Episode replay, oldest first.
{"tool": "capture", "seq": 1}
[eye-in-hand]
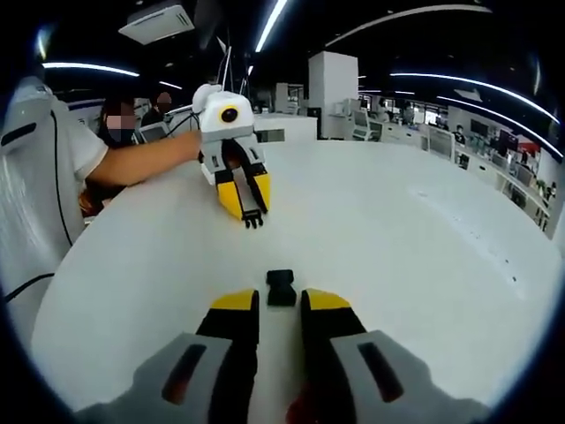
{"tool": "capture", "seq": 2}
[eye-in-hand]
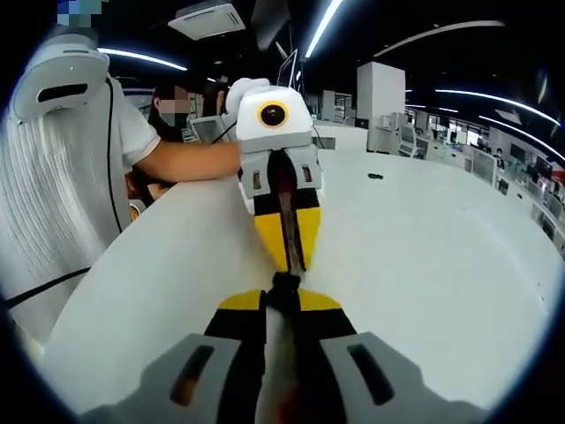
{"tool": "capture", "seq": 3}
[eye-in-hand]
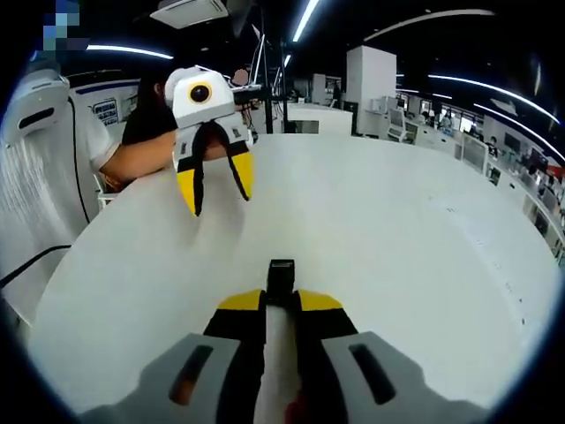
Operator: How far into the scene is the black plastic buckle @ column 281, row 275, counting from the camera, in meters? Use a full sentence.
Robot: The distance between the lens and the black plastic buckle @ column 281, row 275 is 0.12 m.
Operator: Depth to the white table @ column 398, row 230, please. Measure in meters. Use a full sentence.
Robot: From the look of it, the white table @ column 398, row 230 is 0.19 m from the camera.
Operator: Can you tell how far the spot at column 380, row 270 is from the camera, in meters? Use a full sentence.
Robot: In camera coordinates, the spot at column 380, row 270 has a depth of 0.14 m.
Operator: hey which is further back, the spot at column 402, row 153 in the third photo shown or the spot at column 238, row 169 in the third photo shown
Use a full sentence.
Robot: Between the spot at column 402, row 153 in the third photo shown and the spot at column 238, row 169 in the third photo shown, the object deeper in the scene is the spot at column 402, row 153 in the third photo shown.
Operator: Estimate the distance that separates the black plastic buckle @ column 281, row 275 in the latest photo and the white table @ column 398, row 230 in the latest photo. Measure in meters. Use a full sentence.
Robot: distance from the black plastic buckle @ column 281, row 275 in the latest photo to the white table @ column 398, row 230 in the latest photo is roughly 0.15 m
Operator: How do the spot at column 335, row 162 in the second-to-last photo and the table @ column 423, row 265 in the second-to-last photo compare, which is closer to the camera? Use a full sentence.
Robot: Looking at the spot at column 335, row 162 in the second-to-last photo and the table @ column 423, row 265 in the second-to-last photo, the camera sits closer to the table @ column 423, row 265 in the second-to-last photo.
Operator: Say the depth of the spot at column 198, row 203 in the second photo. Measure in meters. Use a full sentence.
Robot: The camera sees the spot at column 198, row 203 in the second photo at a depth of 0.27 m.
